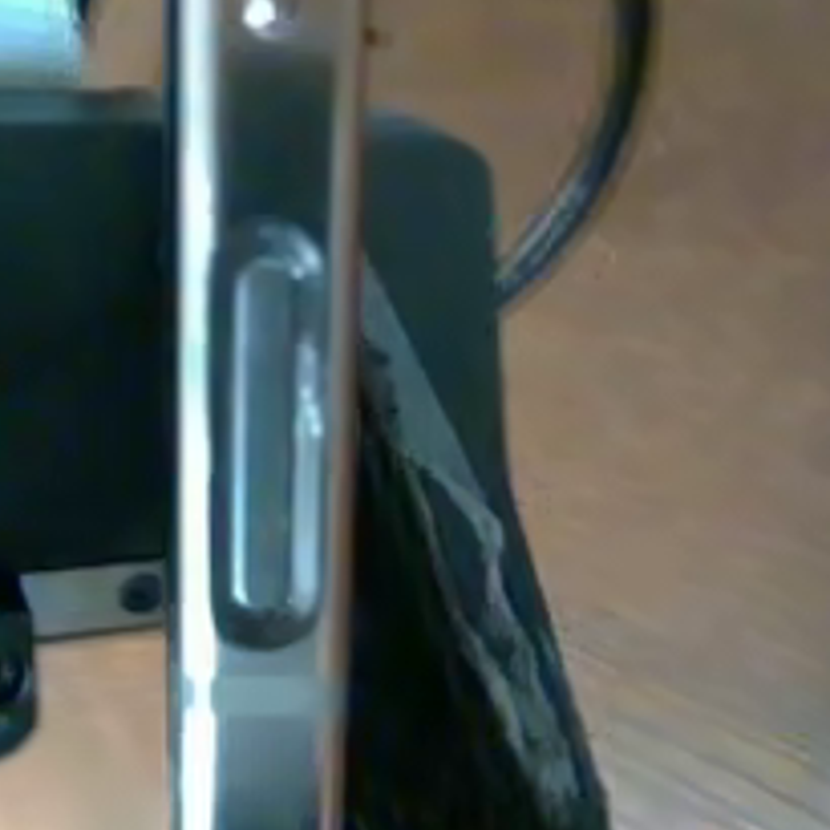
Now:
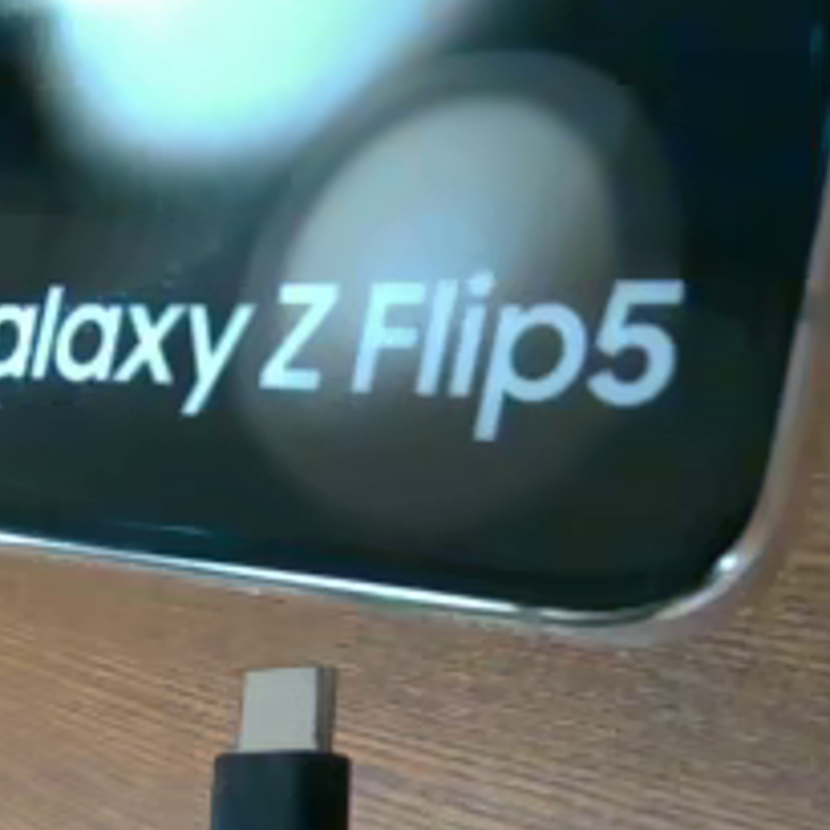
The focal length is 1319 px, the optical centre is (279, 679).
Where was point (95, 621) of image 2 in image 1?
hidden
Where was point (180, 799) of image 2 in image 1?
out of view
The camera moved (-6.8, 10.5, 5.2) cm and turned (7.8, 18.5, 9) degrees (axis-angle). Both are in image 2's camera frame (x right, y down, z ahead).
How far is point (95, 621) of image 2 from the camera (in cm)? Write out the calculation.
Same point in image 1: hidden, so can't triangulate
Depth by eye: about 31.2 cm
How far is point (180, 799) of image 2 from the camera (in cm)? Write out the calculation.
Same point in image 1: out of view, so can't triangulate
Depth by eye: about 27.3 cm
